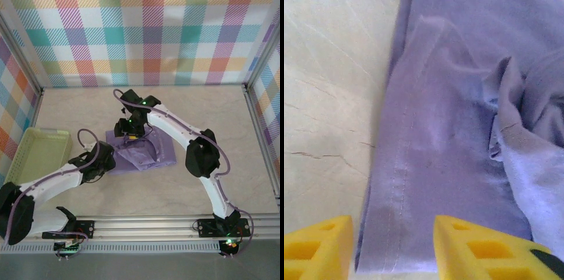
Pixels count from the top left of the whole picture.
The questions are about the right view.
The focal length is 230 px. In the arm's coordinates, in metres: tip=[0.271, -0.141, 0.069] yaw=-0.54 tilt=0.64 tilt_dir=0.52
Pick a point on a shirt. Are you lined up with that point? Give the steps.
Shirt: pixel (441, 140)
Where the gripper would land if lowered vertically: (364, 205)
Gap right in the picture ~ 0.050 m
Gap up in the picture ~ 0.041 m
Picture right, in the arm's axes = (cos(yaw), sin(yaw)) = (cos(-0.54), sin(-0.54)) = (0.858, -0.514)
Picture up, in the arm's axes = (-sin(yaw), cos(yaw)) = (0.514, 0.858)
Move = gap right * picture right + gap up * picture up = 0.050 * (0.858, -0.514) + 0.041 * (0.514, 0.858) = (0.064, 0.009) m
Target = tip + move = (0.271, -0.141) + (0.064, 0.009) = (0.335, -0.132) m
Length of the move = sqrt(0.064**2 + 0.009**2) = 0.065 m
Lined up (within 0.02 m)? 0.065 >= 0.02, so no
